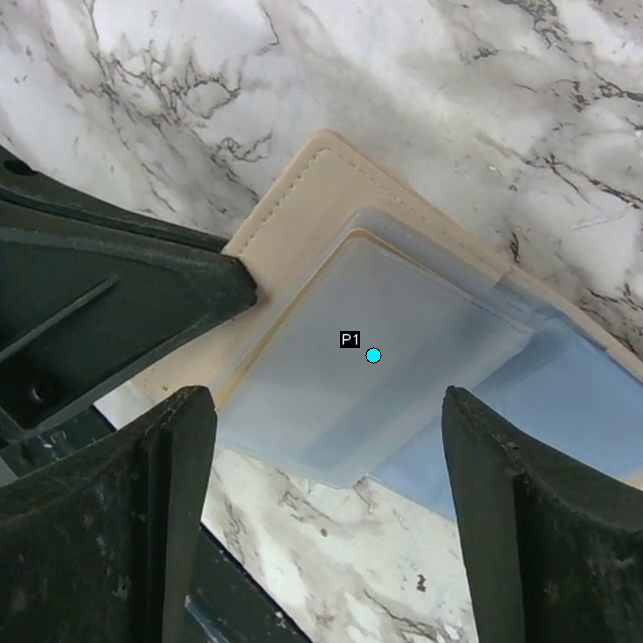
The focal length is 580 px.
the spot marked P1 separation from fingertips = 1.7 cm
